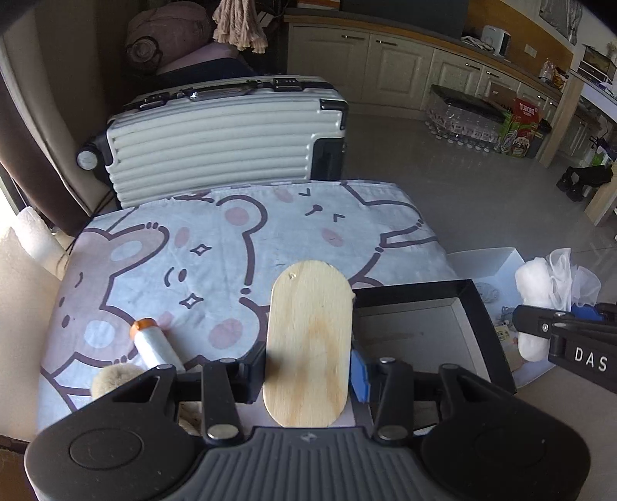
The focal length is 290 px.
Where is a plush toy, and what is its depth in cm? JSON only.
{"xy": [110, 378], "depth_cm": 25.0}
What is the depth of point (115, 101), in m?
0.53
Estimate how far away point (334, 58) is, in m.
1.00
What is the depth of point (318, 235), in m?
0.49
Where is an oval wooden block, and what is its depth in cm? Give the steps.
Pixel: (309, 322)
Endpoints: (266, 341), (350, 346)
Span in pixels = √((350 − 266)² + (346 − 341)²) = 84 px
Actual span ≈ 4.1 cm
Distance = focal length × actual span ÷ span in pixels = 290 × 4.1 ÷ 84 = 14.2 cm
